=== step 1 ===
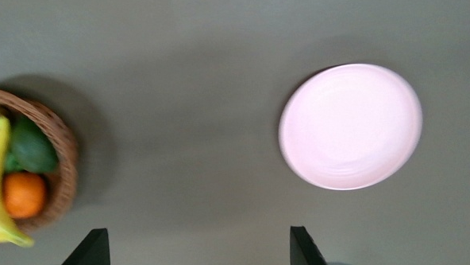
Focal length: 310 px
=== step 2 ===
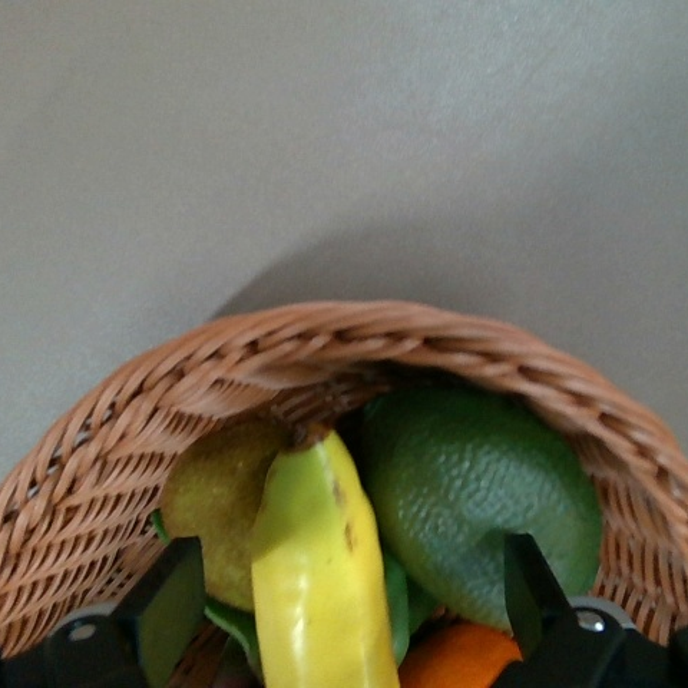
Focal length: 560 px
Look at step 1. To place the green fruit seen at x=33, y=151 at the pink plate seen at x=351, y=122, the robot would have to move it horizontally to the right in the image.
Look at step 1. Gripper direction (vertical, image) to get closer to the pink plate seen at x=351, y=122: up.
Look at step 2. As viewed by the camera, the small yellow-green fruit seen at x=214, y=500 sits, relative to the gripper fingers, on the left.
